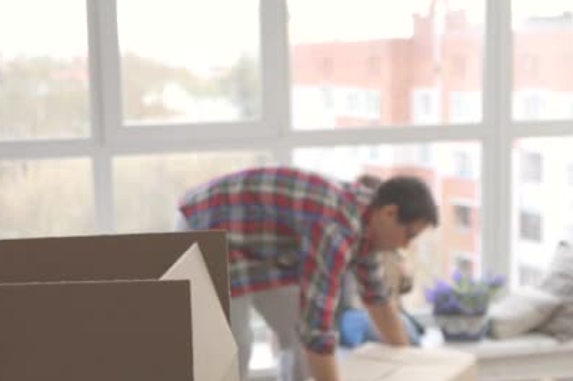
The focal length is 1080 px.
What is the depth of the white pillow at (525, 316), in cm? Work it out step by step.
Edges: (489, 333), (560, 298)
Real size: about 30.9 cm
Size in the image = sqrt((560 - 489)^2 + (333 - 298)^2) = 79 px
Distance = focal length * real size / size in the image = 1080 * 30.9 / 79 = 422.4 cm
